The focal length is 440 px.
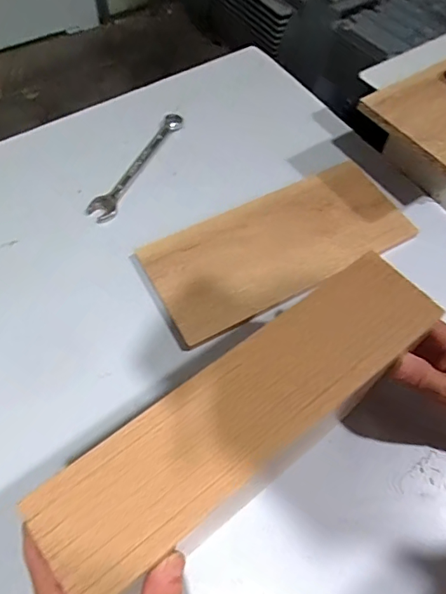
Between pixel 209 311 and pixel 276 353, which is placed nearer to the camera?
pixel 276 353

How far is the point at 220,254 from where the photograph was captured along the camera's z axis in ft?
1.57

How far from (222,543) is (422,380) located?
21.0cm

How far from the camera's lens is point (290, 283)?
47.4cm

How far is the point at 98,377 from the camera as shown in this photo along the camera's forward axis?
0.43m

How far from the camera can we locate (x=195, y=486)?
0.26m

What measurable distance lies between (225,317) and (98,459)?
0.702ft

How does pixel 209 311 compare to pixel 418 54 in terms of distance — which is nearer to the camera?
pixel 209 311

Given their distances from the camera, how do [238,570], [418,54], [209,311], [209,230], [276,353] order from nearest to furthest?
[276,353], [238,570], [209,311], [209,230], [418,54]

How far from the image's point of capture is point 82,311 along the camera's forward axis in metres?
0.46

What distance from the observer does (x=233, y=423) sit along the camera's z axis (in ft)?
0.92

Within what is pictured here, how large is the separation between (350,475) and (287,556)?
8.6 cm

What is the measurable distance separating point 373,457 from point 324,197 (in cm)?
30.0

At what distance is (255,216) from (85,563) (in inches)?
14.90

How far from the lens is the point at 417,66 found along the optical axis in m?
0.62

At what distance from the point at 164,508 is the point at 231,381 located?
86 millimetres

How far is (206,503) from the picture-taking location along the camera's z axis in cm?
25.8

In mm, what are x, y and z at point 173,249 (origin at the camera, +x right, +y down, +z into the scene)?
(-54, -52, 484)

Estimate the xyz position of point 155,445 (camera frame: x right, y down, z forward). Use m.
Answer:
(-0.041, 0.091, 0.269)

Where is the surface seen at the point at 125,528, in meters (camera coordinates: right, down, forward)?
(-0.055, 0.131, 0.249)

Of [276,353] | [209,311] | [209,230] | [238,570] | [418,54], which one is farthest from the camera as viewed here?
[418,54]

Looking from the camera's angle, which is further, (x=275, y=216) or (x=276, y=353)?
(x=275, y=216)

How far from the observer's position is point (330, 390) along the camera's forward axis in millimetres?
294
